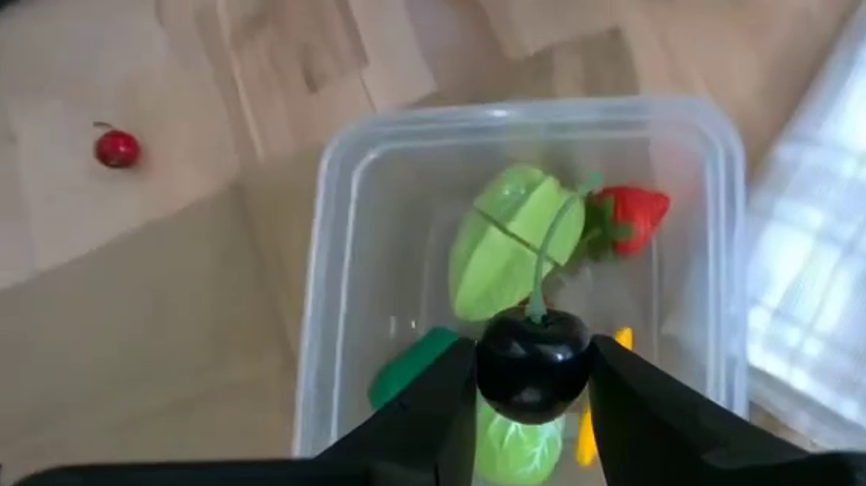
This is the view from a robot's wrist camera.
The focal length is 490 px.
Q1. For the dark cherry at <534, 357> to reach the white checked cloth at <857, 204>, which depth direction relative to the camera is needed: farther or closer?
A1. farther

Q2. In this wrist-camera image, is the dark cherry closer to the camera than the strawberry at <625, 207> or farther from it?
A2. closer

Q3. Would you say the strawberry at <625, 207> is narrower than 0.017m? Answer yes or no.
A3. no

Q4. Toward the dark cherry, does the strawberry at <625, 207> need to move up or down in the image?
A4. down

Q5. For a robot that picked up the white checked cloth at <857, 204>, which way would it carry it to reach the dark cherry, left or right in the frame?
A5. left

